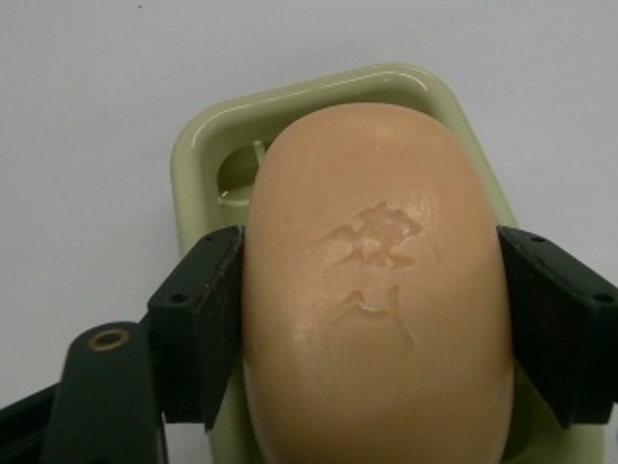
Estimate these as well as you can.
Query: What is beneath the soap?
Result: a pale green soap dish
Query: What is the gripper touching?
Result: It has its two black fingers against the sides of a peach-coloured bar of soap.
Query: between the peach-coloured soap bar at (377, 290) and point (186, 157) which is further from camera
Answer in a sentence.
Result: Depth comparison of the peach-coloured soap bar at (377, 290) and point (186, 157): the farther is point (186, 157).
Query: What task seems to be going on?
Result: The gripper seems to be picking up a bar of soap or placing it in a dish.
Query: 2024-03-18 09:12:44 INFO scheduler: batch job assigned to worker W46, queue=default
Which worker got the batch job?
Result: W46
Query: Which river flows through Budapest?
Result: The Danube flows through Budapest.
